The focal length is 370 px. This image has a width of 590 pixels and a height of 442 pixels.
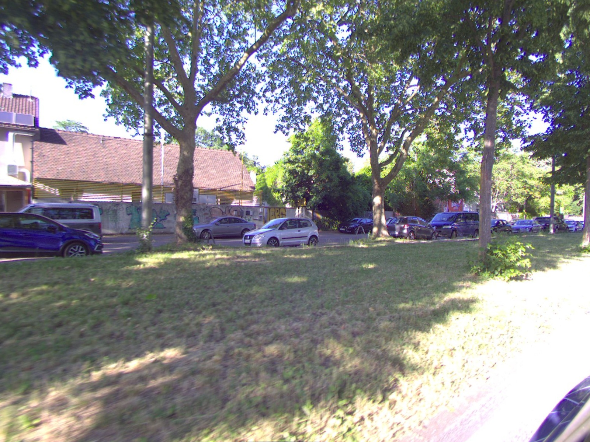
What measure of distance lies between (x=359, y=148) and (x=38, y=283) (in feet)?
73.7

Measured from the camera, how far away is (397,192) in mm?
37934

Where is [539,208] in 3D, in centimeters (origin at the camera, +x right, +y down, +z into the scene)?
(4238, -208, 6515)

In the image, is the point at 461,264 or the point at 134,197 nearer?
the point at 461,264

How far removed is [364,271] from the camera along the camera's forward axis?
8.14 metres

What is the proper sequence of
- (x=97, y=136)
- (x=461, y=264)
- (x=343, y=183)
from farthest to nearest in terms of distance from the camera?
1. (x=343, y=183)
2. (x=97, y=136)
3. (x=461, y=264)

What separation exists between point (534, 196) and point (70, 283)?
7458cm

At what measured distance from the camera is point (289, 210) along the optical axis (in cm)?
3193

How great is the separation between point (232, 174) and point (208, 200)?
4892mm

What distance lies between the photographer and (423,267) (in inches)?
356

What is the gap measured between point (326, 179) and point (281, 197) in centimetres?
468

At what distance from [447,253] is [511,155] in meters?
52.7

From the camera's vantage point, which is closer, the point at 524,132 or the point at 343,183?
the point at 524,132

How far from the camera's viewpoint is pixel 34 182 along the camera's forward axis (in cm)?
2040

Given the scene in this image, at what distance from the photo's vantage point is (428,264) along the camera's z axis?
9547mm

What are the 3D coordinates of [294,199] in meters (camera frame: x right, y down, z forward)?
(-0.10, -1.79, 32.32)

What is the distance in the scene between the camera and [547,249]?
15.0m

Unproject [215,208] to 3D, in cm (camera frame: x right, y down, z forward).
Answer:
(-594, -90, 2712)

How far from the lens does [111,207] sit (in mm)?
22597

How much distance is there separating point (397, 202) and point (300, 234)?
2472cm

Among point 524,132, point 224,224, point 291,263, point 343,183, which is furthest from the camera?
point 343,183

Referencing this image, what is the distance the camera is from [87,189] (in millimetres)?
23774

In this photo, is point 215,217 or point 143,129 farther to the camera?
point 215,217
